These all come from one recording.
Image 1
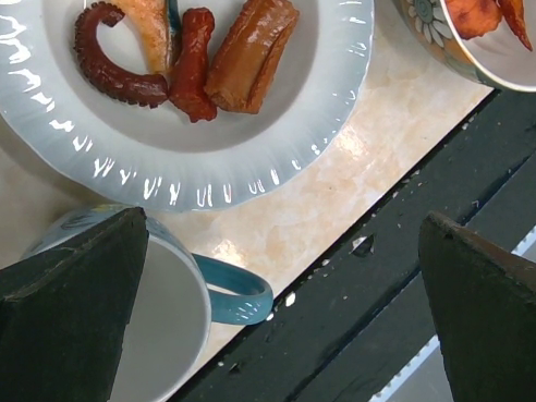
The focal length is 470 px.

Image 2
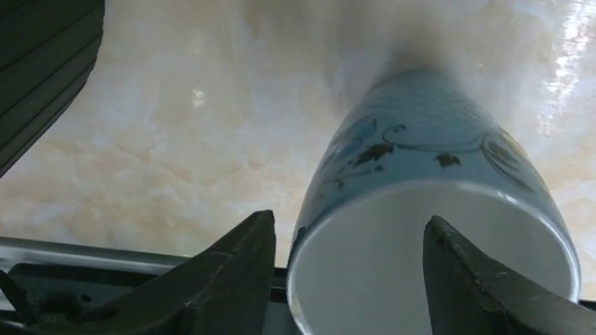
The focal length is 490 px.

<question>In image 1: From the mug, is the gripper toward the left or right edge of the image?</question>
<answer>Right.</answer>
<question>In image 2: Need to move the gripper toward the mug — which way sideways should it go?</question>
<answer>Right.</answer>
